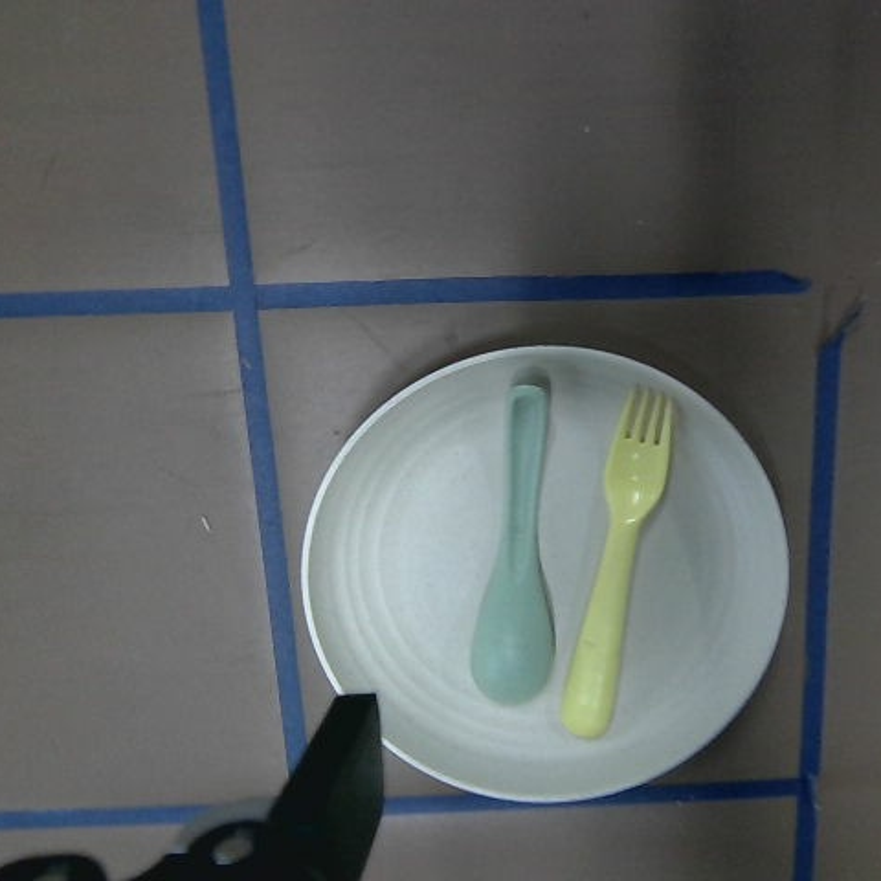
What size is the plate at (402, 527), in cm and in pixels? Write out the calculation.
Actual size ≈ 20.7 cm
Edge pixels: (303, 574), (786, 574)
Size in the image = 786 - 303 = 483 px
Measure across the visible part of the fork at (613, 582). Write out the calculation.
Actual size ≈ 16.0 cm
Edge pixels: (583, 737), (652, 391)
Size in the image = sqrt((652 - 583)^2 + (737 - 391)^2) = 353 px
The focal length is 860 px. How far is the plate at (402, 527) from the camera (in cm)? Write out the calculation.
Depth = focal length * actual size / size in the image = 860 * 20.7 / 483 = 36.9 cm
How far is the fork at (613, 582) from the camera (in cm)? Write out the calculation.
Depth = focal length * actual size / size in the image = 860 * 16.0 / 353 = 39.0 cm
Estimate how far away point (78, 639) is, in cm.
38.2
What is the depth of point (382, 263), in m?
0.34
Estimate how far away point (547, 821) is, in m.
0.42
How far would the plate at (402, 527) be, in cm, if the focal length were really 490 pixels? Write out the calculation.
Depth = focal length * actual size / size in the image = 490 * 20.7 / 483 = 21.0 cm
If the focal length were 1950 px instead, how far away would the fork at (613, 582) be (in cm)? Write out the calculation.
Depth = focal length * actual size / size in the image = 1950 * 16.0 / 353 = 88.4 cm
